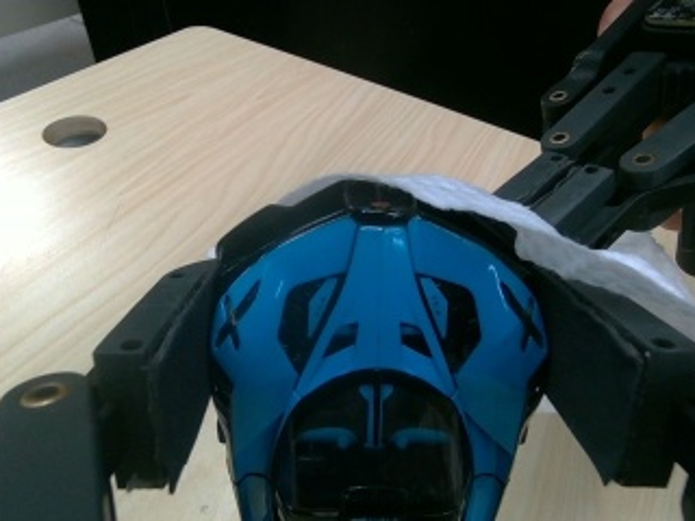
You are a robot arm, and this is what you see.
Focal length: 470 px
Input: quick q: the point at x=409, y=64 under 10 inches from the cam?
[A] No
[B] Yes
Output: A
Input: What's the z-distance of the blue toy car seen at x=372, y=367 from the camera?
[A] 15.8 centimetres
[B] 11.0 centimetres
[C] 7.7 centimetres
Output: C
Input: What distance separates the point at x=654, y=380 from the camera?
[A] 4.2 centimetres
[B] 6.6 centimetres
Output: B
